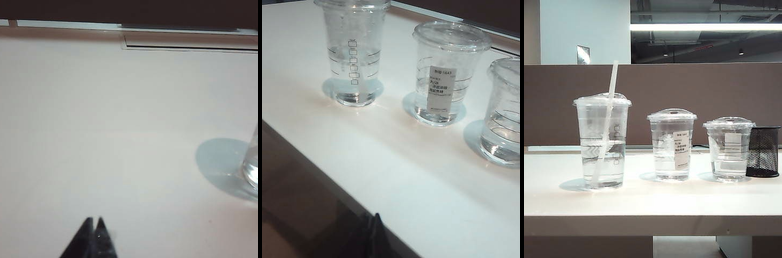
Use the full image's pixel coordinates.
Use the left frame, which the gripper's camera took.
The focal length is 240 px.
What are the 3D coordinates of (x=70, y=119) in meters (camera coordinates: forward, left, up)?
(0.367, 0.089, 0.014)

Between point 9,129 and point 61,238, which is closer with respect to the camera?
point 61,238

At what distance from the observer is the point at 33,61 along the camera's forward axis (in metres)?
0.526

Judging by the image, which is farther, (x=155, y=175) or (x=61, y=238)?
(x=155, y=175)

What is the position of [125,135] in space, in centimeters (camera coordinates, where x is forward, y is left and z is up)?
(34.5, 0.4, -1.0)

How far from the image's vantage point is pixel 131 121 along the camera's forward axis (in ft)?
1.221

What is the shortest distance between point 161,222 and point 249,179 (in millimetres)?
121

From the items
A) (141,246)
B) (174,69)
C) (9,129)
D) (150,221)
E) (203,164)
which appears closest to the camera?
(141,246)

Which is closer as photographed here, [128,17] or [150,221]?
[150,221]

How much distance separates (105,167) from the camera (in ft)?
0.965

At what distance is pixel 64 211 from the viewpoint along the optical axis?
0.243 meters

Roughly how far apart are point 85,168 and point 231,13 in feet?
2.221

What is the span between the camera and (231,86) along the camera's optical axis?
0.486 m

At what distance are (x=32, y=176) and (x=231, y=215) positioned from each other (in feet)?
0.717

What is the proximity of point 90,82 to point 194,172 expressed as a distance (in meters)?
0.268

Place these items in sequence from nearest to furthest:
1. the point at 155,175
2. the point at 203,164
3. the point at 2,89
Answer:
the point at 155,175
the point at 203,164
the point at 2,89

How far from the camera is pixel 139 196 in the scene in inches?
10.43

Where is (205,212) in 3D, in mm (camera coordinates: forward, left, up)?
(255, -78, -86)

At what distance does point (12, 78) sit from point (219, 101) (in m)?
0.384

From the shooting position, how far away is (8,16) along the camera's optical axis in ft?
2.263

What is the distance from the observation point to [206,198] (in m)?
0.269

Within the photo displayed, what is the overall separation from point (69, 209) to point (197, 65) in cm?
44.6

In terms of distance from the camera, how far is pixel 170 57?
594mm
